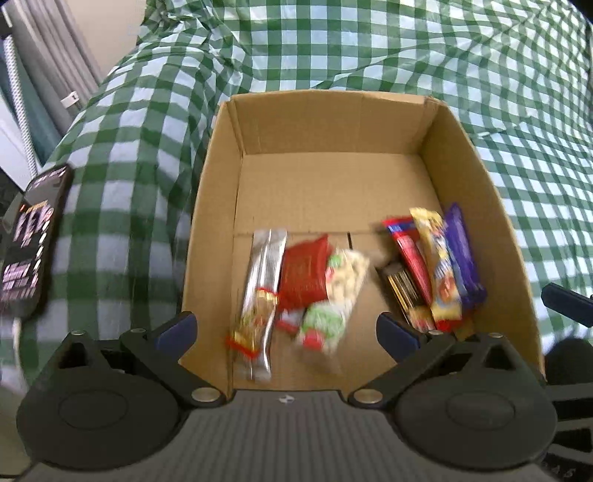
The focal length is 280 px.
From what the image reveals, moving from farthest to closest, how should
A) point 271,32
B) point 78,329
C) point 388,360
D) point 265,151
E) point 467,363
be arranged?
point 271,32 > point 265,151 > point 388,360 > point 78,329 > point 467,363

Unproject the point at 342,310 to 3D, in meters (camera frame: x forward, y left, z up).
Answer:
(0.242, -0.049, -0.058)

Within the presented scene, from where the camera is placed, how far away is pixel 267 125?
327 mm

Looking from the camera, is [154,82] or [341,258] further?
[154,82]

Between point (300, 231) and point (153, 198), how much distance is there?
0.536ft

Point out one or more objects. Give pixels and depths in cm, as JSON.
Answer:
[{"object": "cardboard box", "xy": [326, 126], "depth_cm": 32.8}]

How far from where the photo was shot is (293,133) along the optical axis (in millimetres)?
339

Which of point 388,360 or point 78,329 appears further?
point 388,360

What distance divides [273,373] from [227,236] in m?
0.15

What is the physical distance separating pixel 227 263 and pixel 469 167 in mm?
283

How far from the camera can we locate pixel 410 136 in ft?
1.08

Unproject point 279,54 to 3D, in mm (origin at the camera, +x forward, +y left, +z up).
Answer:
(456, 17, 385)

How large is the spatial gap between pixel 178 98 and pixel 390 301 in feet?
1.20

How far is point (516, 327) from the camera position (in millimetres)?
171

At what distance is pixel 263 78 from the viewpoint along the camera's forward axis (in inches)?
18.81

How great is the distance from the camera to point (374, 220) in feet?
1.03

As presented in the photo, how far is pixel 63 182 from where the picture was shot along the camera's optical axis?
194mm

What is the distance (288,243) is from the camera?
30.7 centimetres
